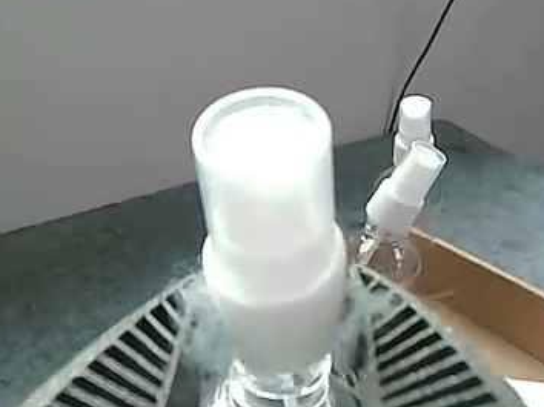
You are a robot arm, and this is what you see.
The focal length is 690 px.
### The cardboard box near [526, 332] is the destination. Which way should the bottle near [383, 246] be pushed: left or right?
right

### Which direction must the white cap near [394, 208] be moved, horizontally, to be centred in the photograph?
left

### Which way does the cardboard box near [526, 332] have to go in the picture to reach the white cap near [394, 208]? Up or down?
up

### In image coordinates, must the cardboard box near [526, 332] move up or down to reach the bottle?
up

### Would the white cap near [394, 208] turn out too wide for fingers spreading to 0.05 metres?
nope

